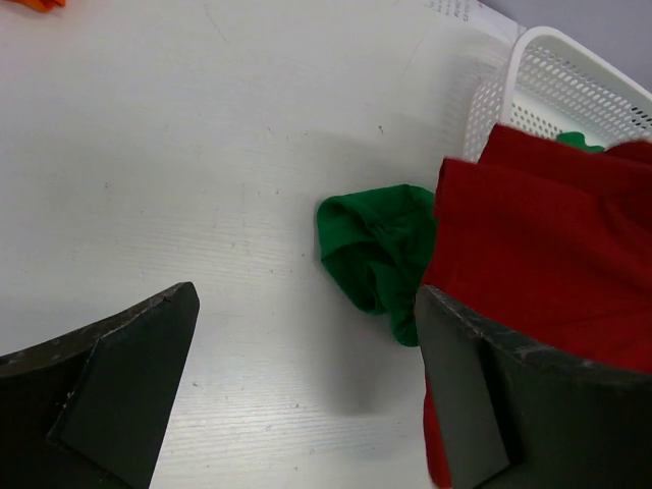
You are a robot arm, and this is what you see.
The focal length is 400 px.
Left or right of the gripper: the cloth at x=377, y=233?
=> Right
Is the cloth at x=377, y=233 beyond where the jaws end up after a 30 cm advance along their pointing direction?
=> Nope
